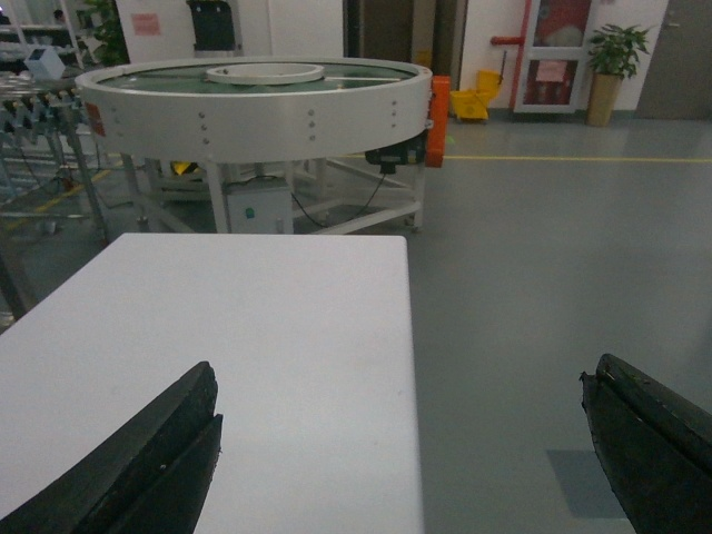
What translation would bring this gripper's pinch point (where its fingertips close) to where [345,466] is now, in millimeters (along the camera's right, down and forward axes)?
(-25, 134, 270)

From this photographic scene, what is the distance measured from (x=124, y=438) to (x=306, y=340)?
17.64 inches

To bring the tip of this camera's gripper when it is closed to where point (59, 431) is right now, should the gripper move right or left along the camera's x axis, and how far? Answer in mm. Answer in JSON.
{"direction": "left", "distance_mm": 286}

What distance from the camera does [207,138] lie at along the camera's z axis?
159.6 cm

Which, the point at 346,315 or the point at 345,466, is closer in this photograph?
the point at 345,466

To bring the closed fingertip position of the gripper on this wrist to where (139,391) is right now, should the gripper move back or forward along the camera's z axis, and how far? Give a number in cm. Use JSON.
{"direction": "forward", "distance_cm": 35.1}

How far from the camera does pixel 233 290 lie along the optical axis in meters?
0.618

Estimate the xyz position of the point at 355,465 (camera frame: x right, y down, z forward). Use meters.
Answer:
(-0.008, 0.156, 0.372)

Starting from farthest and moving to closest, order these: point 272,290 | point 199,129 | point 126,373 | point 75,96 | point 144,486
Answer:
point 75,96, point 199,129, point 272,290, point 126,373, point 144,486

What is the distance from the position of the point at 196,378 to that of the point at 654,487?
9.0cm

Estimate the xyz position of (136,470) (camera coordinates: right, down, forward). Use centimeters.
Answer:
(-3.6, 3.0, 7.1)

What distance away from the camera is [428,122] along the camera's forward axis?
2.161 metres

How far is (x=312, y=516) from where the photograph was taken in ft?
1.090

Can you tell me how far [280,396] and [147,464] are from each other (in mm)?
383

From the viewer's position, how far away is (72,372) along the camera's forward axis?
0.475m

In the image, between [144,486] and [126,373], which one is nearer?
[144,486]

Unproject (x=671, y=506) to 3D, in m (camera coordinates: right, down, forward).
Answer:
(0.054, 0.040, 0.079)

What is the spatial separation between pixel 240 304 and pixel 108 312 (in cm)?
16.8

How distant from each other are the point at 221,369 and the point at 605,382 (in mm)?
440

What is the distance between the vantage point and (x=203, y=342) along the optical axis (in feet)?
1.705

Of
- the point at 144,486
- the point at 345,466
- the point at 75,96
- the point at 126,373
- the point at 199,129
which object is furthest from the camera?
the point at 75,96

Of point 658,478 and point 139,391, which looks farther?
point 139,391

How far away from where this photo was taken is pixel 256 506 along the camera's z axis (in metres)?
0.340

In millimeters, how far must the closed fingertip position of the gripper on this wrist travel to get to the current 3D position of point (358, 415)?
337

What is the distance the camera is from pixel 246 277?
64.7 cm

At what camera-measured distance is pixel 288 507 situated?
0.339 m

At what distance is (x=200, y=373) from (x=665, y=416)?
88mm
